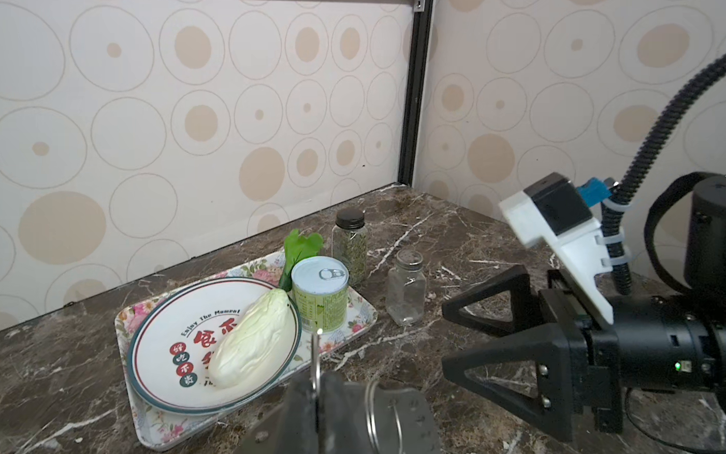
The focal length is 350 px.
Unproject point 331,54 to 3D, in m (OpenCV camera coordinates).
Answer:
(-0.067, -0.332, 0.687)

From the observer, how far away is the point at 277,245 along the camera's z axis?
633 mm

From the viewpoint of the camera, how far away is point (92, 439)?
318 mm

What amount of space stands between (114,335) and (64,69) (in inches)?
13.10

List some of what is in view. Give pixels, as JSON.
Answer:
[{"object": "small round wire ring", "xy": [369, 419]}]

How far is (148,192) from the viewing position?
52.0 cm

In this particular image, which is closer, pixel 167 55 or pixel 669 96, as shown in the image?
pixel 167 55

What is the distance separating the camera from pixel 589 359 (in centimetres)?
24.5

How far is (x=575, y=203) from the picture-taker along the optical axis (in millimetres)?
248

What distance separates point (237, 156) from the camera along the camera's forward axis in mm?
617

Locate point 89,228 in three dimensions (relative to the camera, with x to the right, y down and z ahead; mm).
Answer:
(-417, 3, 474)

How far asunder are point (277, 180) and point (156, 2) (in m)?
0.355

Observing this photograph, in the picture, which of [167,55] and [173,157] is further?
[173,157]

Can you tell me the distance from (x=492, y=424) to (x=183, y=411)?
303 mm

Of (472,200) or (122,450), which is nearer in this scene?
(122,450)

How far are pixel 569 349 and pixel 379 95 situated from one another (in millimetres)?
699

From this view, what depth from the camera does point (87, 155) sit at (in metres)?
0.441

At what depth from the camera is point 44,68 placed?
37.2 centimetres
